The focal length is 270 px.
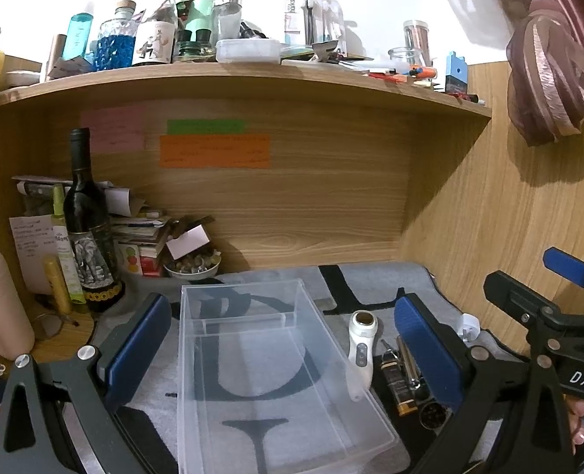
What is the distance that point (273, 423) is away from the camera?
230 mm

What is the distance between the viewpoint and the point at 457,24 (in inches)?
13.68

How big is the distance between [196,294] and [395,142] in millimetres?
478

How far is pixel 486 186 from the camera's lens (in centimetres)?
34.4

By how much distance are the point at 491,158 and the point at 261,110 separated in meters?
0.403

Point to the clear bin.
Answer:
(269, 378)

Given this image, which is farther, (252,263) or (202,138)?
(252,263)

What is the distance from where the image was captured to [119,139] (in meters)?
0.398

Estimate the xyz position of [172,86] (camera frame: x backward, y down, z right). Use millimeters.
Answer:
(-270, -184, -147)

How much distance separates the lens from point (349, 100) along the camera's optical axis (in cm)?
38.9

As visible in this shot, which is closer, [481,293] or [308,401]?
[308,401]

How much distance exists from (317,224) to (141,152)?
37.5 cm

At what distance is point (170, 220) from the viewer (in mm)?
474

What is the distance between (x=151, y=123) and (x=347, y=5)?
1.527ft

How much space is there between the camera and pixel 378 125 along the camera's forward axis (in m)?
0.495

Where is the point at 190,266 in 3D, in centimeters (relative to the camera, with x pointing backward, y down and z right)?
(-42.7, 5.0, -17.0)

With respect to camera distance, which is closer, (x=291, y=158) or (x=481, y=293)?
(x=481, y=293)

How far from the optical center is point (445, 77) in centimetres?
33.6
